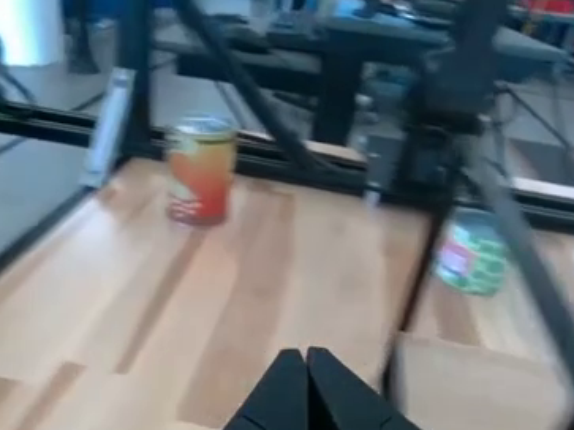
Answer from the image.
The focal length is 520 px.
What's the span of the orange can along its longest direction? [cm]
10.7
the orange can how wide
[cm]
6.1
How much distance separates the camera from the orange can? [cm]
48.7
